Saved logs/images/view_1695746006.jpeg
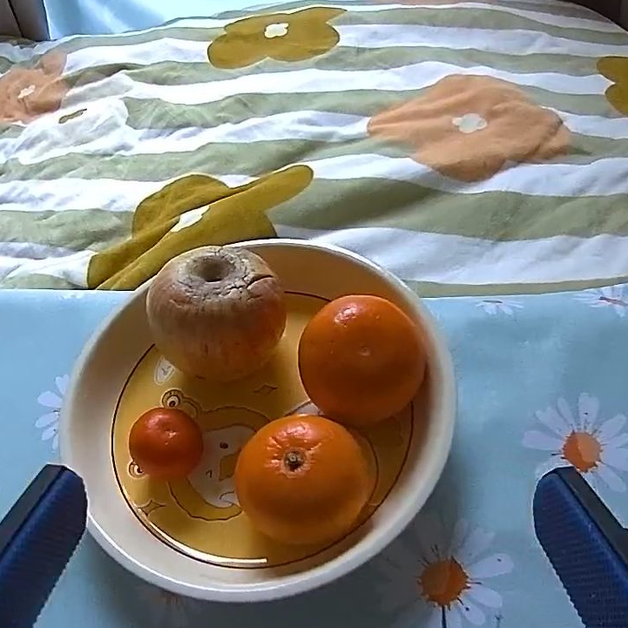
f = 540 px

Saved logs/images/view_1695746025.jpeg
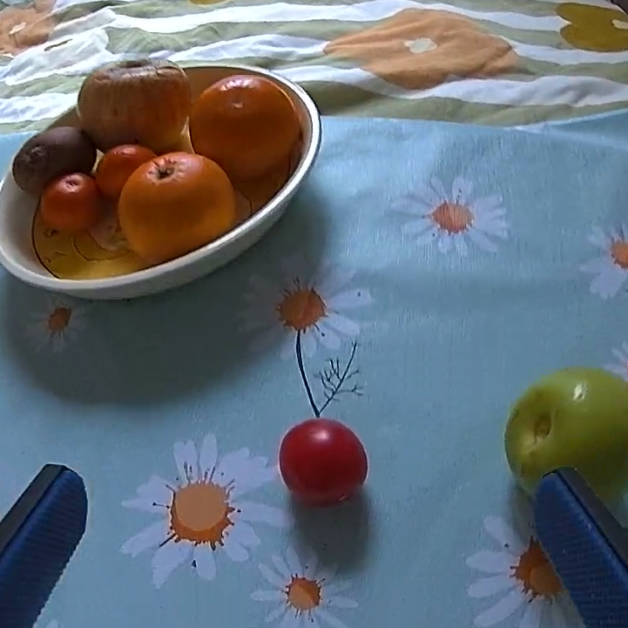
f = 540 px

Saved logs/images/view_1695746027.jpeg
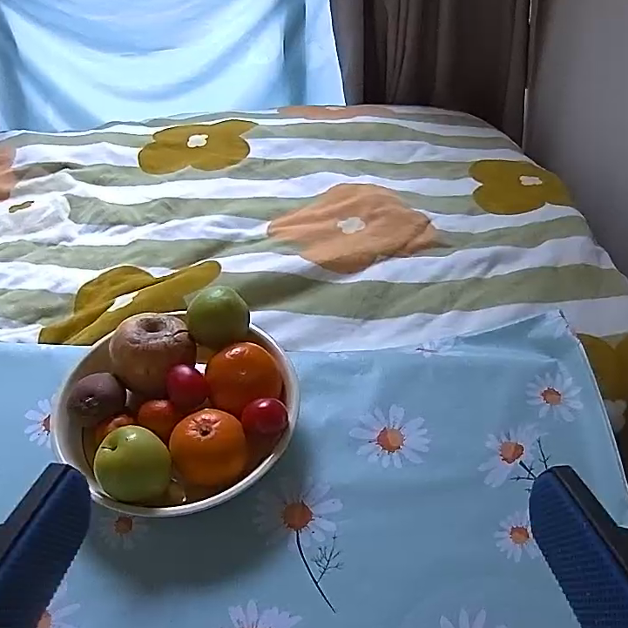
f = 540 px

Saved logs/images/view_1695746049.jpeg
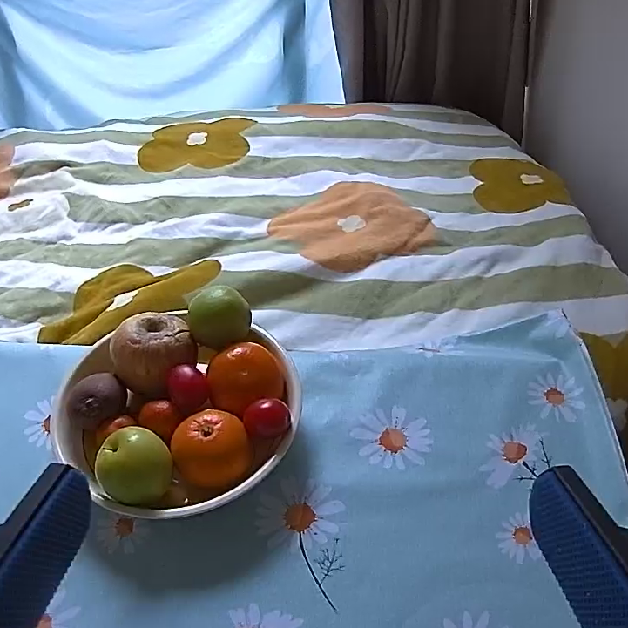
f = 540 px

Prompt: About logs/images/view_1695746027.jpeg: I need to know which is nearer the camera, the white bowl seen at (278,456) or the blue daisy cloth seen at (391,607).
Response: blue daisy cloth

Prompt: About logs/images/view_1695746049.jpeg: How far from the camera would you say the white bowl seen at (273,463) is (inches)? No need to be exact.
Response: 14

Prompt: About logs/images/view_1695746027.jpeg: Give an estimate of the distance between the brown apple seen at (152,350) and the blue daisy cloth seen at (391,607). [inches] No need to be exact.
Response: 10

